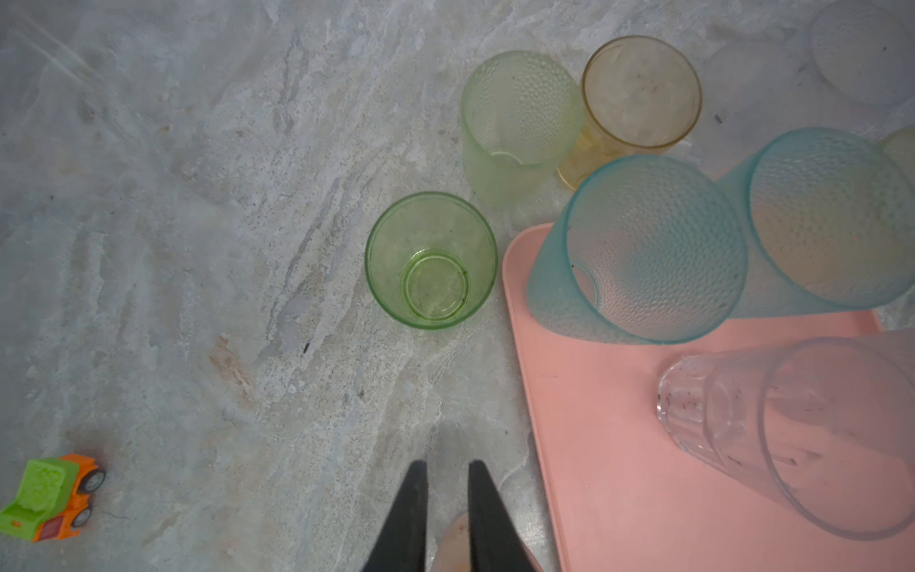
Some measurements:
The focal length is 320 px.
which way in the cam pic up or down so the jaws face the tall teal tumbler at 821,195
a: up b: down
a: up
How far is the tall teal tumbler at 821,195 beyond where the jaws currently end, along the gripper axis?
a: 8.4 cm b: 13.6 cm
a: 8.4 cm
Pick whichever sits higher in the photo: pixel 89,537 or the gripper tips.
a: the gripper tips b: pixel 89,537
a: the gripper tips
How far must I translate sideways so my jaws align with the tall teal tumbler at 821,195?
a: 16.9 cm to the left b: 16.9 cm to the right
b: 16.9 cm to the right
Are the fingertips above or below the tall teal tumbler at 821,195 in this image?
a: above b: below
b: below
